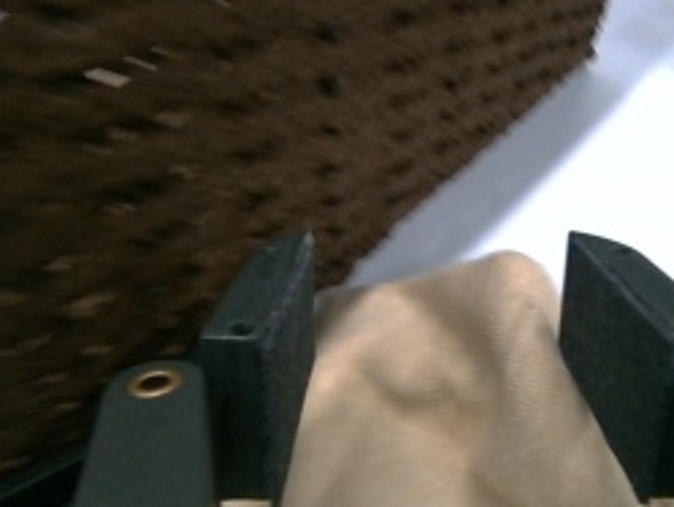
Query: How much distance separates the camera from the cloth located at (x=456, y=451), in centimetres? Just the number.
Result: 14.4
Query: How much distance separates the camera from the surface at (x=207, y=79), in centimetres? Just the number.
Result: 11.4
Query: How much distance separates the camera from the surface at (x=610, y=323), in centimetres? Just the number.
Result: 8.4
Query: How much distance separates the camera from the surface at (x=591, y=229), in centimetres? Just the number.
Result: 21.8
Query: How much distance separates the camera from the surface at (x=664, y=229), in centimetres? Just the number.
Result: 21.8
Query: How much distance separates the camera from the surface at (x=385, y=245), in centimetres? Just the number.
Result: 21.0
